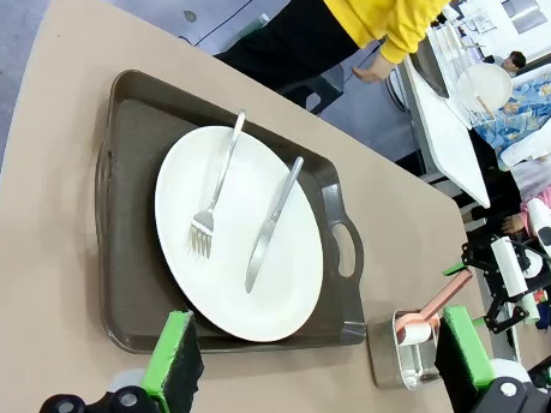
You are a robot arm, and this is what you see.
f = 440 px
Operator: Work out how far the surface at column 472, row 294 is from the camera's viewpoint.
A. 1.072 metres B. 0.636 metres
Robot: A. 1.072 metres
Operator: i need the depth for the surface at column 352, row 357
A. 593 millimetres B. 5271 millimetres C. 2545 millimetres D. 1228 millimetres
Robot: A. 593 millimetres
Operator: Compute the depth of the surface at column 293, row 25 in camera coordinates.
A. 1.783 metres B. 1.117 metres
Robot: B. 1.117 metres
